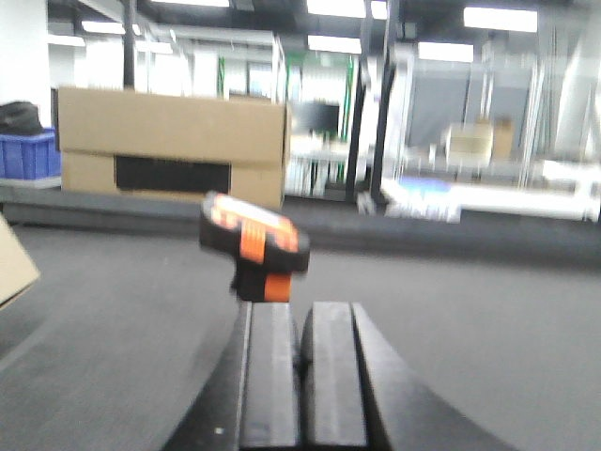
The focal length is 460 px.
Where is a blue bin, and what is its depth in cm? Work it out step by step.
Location: (28, 157)
Edges: (26, 136), (32, 180)
Apparent span = √((32 − 26)² + (180 − 136)²) = 44 px
Actual span ≈ 16.9 cm
Distance = focal length × actual span ÷ apparent span = 460 × 16.9 ÷ 44 = 176.7 cm
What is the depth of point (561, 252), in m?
0.95
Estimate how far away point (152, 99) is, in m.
0.99
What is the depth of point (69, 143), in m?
1.01
